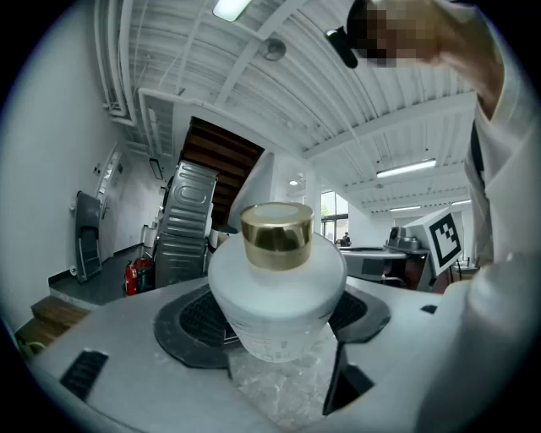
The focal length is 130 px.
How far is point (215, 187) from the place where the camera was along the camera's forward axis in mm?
2475

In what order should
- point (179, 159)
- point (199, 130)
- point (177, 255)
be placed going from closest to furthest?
point (177, 255) < point (199, 130) < point (179, 159)

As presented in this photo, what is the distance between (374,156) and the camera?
1.90 m

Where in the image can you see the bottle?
(276,292)

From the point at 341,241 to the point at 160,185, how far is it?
7516 mm

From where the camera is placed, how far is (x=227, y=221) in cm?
305.6

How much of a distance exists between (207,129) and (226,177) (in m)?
0.98

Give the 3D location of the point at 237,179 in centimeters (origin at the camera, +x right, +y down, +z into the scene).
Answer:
(-73.3, -72.5, 249.9)

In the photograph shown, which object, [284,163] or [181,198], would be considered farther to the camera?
[284,163]

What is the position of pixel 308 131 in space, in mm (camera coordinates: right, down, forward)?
(556, -1298, 1731)

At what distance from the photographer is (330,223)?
22.329 ft

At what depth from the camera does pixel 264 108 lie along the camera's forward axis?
4.623 ft

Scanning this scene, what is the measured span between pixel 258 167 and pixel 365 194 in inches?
140.48

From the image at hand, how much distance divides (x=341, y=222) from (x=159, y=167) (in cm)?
764.6

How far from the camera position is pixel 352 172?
2.58 meters

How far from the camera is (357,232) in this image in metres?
5.66

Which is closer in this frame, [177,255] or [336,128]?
[177,255]

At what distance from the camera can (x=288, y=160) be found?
2.15 metres
